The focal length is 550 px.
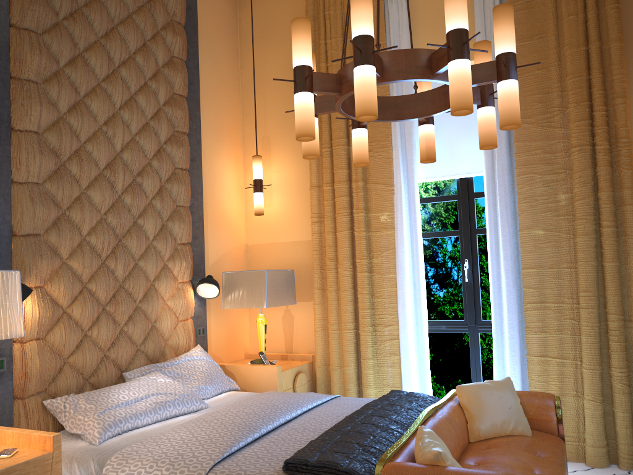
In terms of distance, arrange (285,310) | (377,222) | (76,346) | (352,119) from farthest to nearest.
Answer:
(285,310), (377,222), (76,346), (352,119)

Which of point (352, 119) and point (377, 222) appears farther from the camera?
point (377, 222)

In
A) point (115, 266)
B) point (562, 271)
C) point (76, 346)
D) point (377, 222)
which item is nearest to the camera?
point (76, 346)

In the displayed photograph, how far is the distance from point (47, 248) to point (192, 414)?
1.31 meters

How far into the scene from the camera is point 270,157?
5084mm

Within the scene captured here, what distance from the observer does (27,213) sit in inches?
119

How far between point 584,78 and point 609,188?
2.57 ft

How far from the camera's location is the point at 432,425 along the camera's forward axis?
269cm

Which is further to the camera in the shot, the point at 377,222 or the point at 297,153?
the point at 297,153

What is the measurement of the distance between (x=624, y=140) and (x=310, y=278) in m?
2.62

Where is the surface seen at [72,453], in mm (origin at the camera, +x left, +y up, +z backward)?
(1216, -1017, -2726)

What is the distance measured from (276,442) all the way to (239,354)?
2351mm

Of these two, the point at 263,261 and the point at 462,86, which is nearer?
the point at 462,86

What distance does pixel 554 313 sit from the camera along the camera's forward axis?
3.87m

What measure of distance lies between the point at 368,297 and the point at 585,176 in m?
1.80

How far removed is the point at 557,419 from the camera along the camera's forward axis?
10.4 ft

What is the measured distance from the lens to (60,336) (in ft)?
10.4

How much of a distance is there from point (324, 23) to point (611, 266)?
9.73 ft

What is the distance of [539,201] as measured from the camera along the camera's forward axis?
3.92 m

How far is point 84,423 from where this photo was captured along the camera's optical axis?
114 inches

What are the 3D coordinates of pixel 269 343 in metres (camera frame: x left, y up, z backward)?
(0.43, -0.87, -5.02)

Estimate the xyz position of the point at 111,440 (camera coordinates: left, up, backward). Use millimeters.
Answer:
(1086, -1012, -2905)

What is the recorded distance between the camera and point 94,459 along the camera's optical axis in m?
2.64
